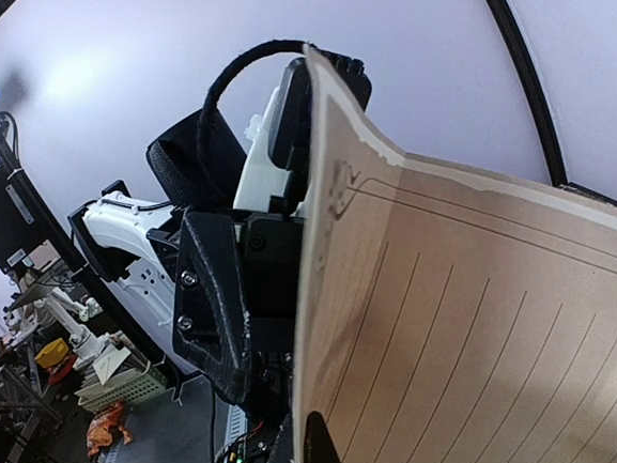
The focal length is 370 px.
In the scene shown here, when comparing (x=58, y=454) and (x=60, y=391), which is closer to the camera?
(x=58, y=454)

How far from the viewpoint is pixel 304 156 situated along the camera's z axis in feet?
0.55

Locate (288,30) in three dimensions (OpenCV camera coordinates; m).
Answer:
(-0.034, -0.351, 0.576)

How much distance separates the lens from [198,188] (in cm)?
23.1

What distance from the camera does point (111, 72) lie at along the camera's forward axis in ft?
1.85

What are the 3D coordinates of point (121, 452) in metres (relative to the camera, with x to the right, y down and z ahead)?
(-0.422, 0.498, 0.648)

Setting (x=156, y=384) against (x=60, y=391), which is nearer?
(x=156, y=384)

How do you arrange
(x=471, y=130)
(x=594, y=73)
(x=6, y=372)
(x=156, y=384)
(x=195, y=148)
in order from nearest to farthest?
(x=195, y=148) → (x=594, y=73) → (x=471, y=130) → (x=156, y=384) → (x=6, y=372)

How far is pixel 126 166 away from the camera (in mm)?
624

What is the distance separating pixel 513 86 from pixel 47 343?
11.803 feet

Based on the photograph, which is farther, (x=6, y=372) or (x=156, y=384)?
(x=6, y=372)

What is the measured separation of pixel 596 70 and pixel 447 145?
0.33 meters

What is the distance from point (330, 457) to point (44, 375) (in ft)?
12.43

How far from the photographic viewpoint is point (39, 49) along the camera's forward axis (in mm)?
521

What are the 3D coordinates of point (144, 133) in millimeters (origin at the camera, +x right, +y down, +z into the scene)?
(-298, -181, 609)

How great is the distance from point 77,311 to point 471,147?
4.321ft

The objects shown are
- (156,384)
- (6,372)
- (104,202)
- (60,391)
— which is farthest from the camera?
(60,391)

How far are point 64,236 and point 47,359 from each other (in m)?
2.47

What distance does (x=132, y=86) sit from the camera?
1.894 feet

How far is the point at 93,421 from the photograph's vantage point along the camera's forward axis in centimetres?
72.4

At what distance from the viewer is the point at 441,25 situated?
1.944 ft

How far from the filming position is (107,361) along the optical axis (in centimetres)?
79.4

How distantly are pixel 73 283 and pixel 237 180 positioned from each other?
2.872 ft
